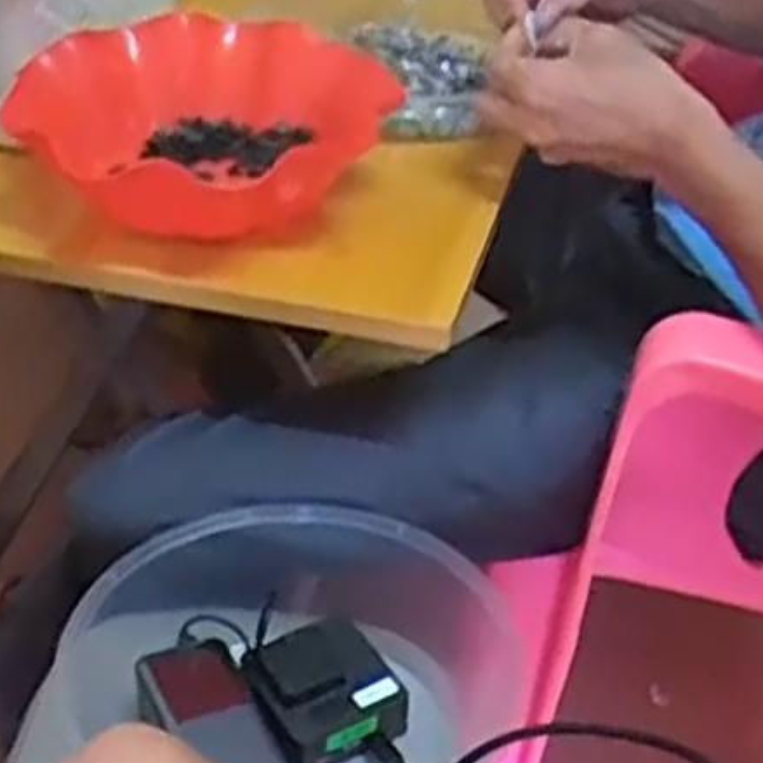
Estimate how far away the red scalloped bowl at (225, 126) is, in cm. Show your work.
Edge pixels: (0, 108), (374, 143)
True size ≈ 23.5 cm
Size in pixels = √((374 − 0)² + (143 − 108)²) = 376 px
Focal length ≈ 1250 px
Distance = focal length × true size ÷ size in pixels = 1250 × 23.5 ÷ 376 = 78.1 cm
